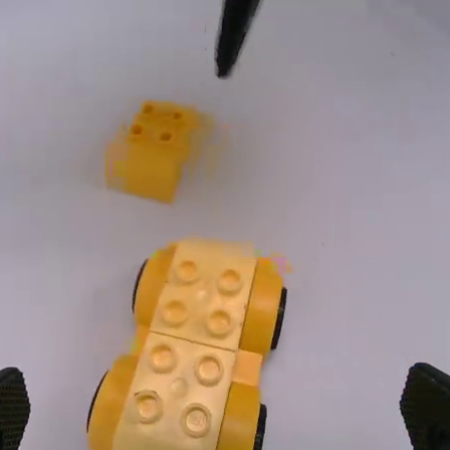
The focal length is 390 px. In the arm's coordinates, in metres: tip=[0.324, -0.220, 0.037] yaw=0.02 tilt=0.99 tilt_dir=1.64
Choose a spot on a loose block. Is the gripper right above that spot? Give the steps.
Loose block: at (151, 152)
Where the gripper would land: (225, 407)
Gap right in the picture ≈ -0.037 m
Gap up in the picture ≈ 0.124 m
Picture right, in the arm's axes = (cos(yaw), sin(yaw)) = (cos(0.02), sin(0.02)) = (1.000, 0.020)
Picture up, in the arm's axes = (-sin(yaw), cos(yaw)) = (-0.020, 1.000)
Move = gap right · picture right + gap up · picture up = -0.037 · (1.000, 0.020) + 0.124 · (-0.020, 1.000) = (-0.039, 0.123) m
Target = tip + move = (0.324, -0.220) + (-0.039, 0.123) = (0.285, -0.097) m
Length of the move = √((-0.039)² + 0.123²) = 0.129 m
Lined up (within 0.02 m)? 0.129 ≥ 0.02, so no
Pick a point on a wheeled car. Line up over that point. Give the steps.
Wheeled car: at (185, 346)
Where the gripper would land: (225, 407)
Gap right in the picture ≈ -0.014 m
Gap up in the picture ≈ 0.020 m
Picture right, in the arm's axes = (cos(yaw), sin(yaw)) = (cos(0.02), sin(0.02)) = (1.000, 0.020)
Picture up, in the arm's axes = (-sin(yaw), cos(yaw)) = (-0.020, 1.000)
Move = gap right · picture right + gap up · picture up = -0.014 · (1.000, 0.020) + 0.020 · (-0.020, 1.000) = (-0.014, 0.020) m
Target = tip + move = (0.324, -0.220) + (-0.014, 0.020) = (0.310, -0.200) m
Length of the move = √((-0.014)² + 0.020²) = 0.024 m
Already lined up (within 0.02 m)? 0.024 ≥ 0.02, so no
